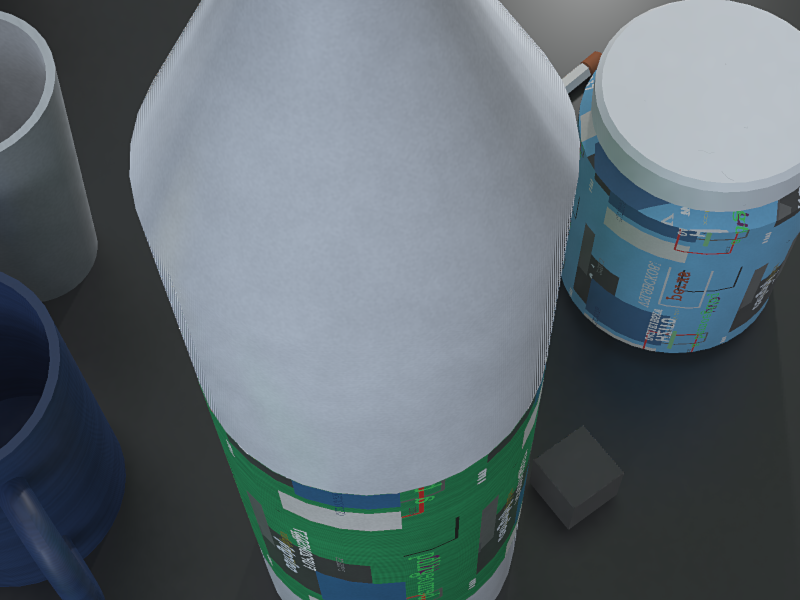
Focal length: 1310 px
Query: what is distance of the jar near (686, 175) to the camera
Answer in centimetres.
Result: ~39.7 centimetres
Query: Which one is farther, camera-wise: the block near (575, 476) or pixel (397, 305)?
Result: the block near (575, 476)
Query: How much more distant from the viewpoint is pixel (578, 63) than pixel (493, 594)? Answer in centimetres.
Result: ~12.0 centimetres
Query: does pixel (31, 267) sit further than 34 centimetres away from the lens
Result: yes
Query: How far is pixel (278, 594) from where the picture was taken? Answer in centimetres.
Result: ~45.0 centimetres
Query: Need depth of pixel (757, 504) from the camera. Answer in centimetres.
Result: ~46.2 centimetres
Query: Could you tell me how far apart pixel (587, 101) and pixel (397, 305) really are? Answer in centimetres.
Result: ~22.1 centimetres
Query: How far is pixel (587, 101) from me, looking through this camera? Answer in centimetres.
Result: ~43.3 centimetres
